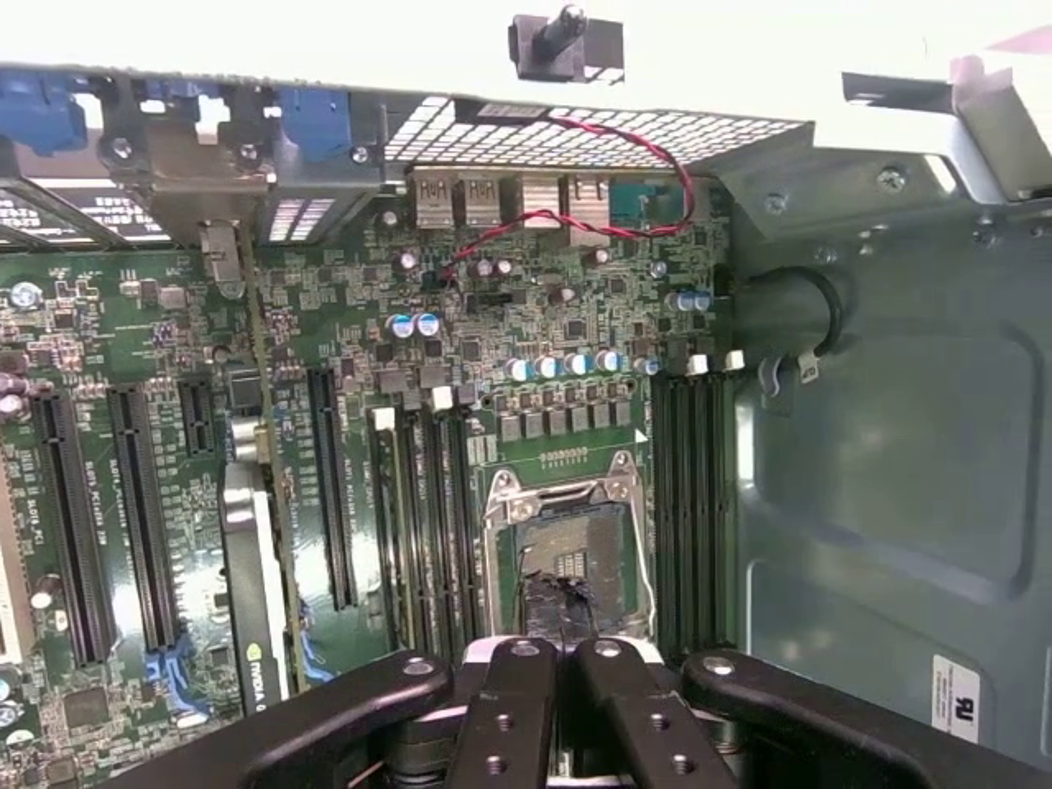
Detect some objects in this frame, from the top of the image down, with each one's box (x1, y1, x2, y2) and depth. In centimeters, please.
- blue plastic latch: [0, 69, 87, 156], 9.8 cm
- blue plastic latch: [279, 89, 352, 161], 11.2 cm
- green motherboard: [0, 191, 728, 789], 24.8 cm
- black cable: [746, 266, 843, 358], 25.0 cm
- black memory slot: [307, 368, 358, 610], 23.3 cm
- black expansion slot: [178, 375, 217, 457], 21.4 cm
- black memory slot: [651, 375, 677, 656], 28.7 cm
- black memory slot: [690, 376, 715, 651], 30.6 cm
- black memory slot: [107, 385, 181, 651], 20.7 cm
- black expansion slot: [31, 391, 117, 666], 20.9 cm
- black memory slot: [421, 411, 460, 659], 24.9 cm
- black memory slot: [445, 413, 483, 644], 25.8 cm
- black memory slot: [368, 431, 403, 651], 24.1 cm
- silver capacitor: [30, 574, 61, 610], 20.1 cm

